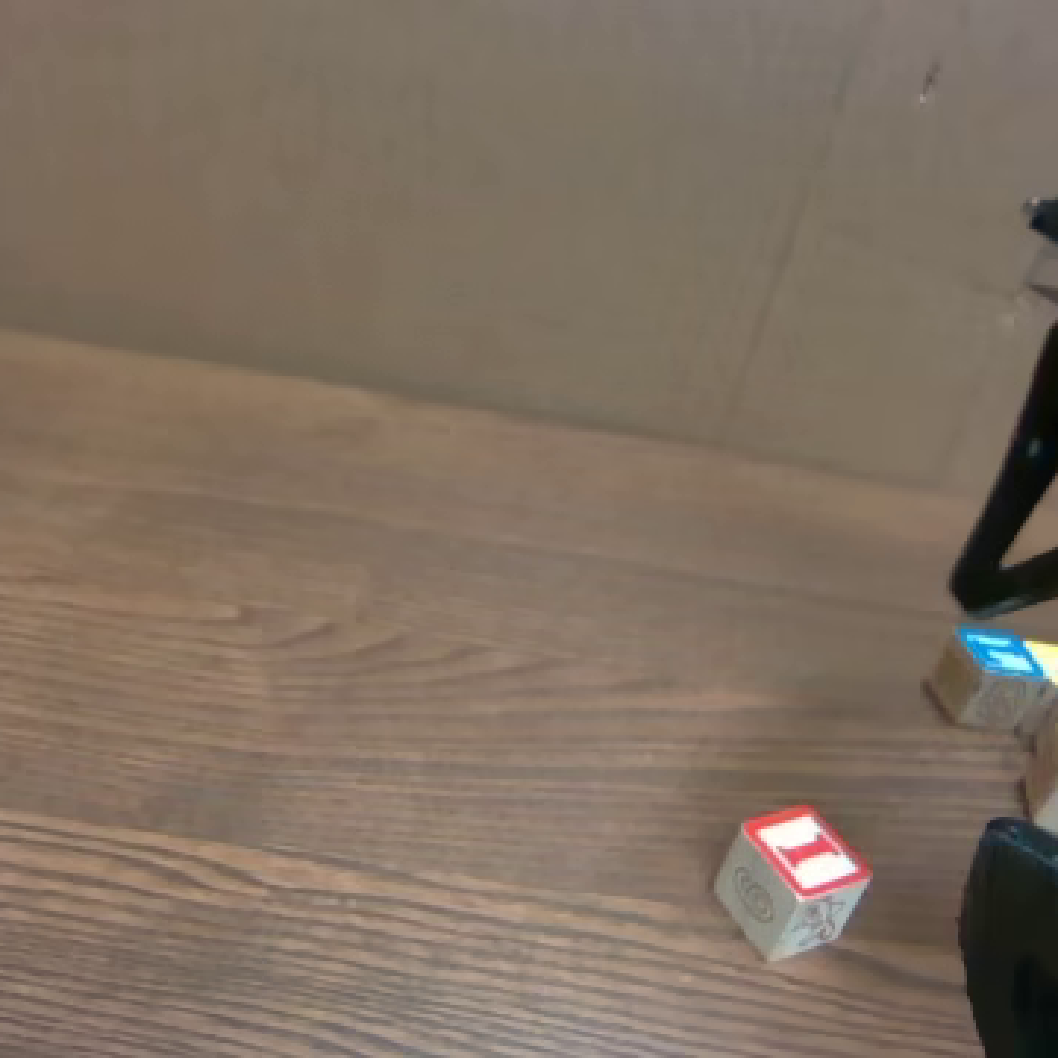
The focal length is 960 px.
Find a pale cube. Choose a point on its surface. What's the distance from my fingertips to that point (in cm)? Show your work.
Where the fingertips would meet: pixel (443, 870), depth ≈ 9.5 cm
Pale cube: pixel (792, 877), depth ≈ 28.0 cm
Ahead = object depth - fingertip depth = 28.0 - 9.5 = 18.5 cm
Right of the fingertips ≈ 10.1 cm
Down from the fingertips ≈ 6.8 cm
Distance = √(ahead² + right² + down²) = √(18.5² + 10.1² + 6.8²) = 22.1 cm
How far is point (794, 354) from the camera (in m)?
0.596
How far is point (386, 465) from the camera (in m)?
0.532
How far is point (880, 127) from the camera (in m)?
0.528
